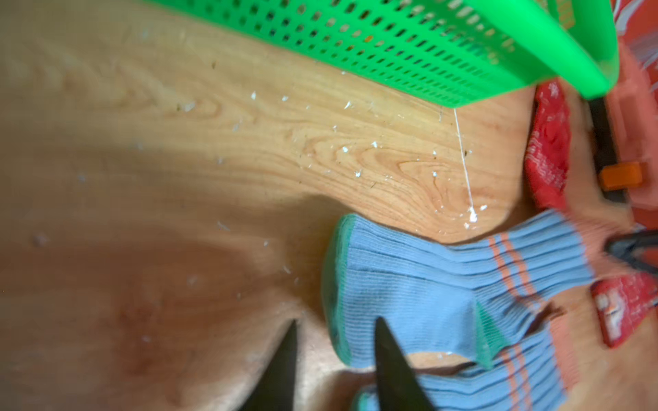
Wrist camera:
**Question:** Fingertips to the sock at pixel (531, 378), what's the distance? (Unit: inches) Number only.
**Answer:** 9.0

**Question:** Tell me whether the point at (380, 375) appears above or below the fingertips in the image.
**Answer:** below

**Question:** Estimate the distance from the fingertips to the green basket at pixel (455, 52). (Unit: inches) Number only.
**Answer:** 5.8

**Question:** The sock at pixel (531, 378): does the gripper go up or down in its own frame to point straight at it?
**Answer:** down

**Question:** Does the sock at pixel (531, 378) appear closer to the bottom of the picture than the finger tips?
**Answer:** yes

